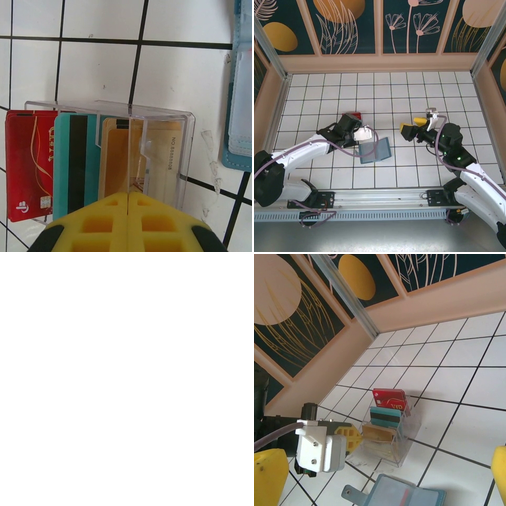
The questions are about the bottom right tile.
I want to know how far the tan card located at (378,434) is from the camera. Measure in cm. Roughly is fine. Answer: Roughly 40 centimetres from the viewpoint.
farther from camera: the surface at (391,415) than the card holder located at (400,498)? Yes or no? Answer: yes
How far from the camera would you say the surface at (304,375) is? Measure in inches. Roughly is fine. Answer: It's 31 inches away.
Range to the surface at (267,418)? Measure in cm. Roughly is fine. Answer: Depth: 29 centimetres.
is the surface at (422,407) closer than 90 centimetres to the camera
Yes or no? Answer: yes
